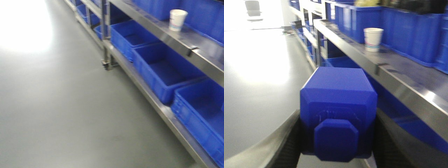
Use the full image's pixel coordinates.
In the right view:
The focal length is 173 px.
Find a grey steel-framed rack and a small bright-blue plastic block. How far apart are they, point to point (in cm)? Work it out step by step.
Grey steel-framed rack: at (399, 88), depth ≈ 50.0 cm
Small bright-blue plastic block: at (337, 101), depth ≈ 10.4 cm
Gap in the image plane ≈ 18.2 cm
Depth gap = 50.0 − 10.4 = 39.6 cm
Distance = √(gap in the image plane² + depth gap²) = √(18.2² + 39.6²) = 43.6 cm
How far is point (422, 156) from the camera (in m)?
0.067
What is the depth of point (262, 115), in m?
1.770
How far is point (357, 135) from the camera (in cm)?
10.0
